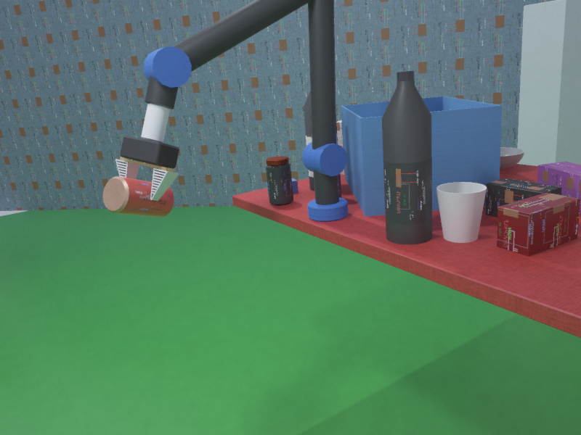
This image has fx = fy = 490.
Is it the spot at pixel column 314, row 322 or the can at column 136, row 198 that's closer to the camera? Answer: The can at column 136, row 198
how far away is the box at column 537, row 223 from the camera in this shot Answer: 2.6 ft
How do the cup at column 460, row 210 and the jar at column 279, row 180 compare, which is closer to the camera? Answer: The cup
